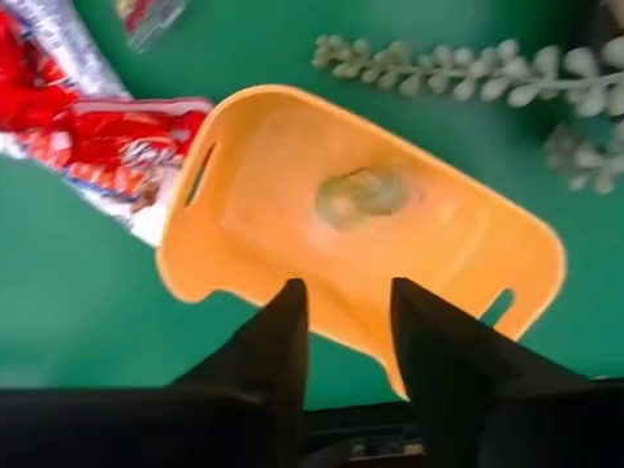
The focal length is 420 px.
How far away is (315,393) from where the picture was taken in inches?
10.92

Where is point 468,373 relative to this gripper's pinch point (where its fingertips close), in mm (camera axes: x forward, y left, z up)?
(-45, -15, -3)

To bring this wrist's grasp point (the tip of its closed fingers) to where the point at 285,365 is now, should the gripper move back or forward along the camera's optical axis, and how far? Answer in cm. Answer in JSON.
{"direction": "back", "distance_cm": 4.4}

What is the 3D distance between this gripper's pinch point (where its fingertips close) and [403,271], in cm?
12.8

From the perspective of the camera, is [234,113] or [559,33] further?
[559,33]

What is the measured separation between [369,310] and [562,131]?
0.128 meters

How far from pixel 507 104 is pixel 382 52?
0.209 feet

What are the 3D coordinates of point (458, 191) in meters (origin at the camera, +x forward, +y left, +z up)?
(0.210, -0.073, 0.021)

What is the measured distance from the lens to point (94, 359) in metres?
0.280

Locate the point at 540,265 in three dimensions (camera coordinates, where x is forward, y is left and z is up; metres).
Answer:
(0.175, -0.095, -0.013)

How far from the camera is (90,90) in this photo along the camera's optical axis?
187 mm

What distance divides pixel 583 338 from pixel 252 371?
25.2cm

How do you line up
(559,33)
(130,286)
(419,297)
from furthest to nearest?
1. (130,286)
2. (559,33)
3. (419,297)

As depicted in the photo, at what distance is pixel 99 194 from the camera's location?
0.210m

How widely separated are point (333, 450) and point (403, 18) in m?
0.252

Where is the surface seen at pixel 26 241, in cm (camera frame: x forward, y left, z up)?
(24.5, 16.9, -0.4)

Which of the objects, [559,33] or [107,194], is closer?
[559,33]

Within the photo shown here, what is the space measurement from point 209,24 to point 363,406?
0.790 ft

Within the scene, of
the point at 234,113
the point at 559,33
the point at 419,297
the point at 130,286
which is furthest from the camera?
the point at 130,286

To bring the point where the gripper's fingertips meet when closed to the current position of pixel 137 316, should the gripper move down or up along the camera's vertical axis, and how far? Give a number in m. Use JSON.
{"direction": "down", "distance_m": 0.034}

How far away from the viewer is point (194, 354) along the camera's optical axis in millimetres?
272

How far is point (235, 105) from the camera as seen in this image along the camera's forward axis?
0.500 ft

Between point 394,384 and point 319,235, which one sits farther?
point 319,235

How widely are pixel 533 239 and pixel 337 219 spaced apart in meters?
0.093

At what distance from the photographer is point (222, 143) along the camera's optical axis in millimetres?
182

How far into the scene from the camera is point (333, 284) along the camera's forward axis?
0.775ft

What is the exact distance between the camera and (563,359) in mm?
253
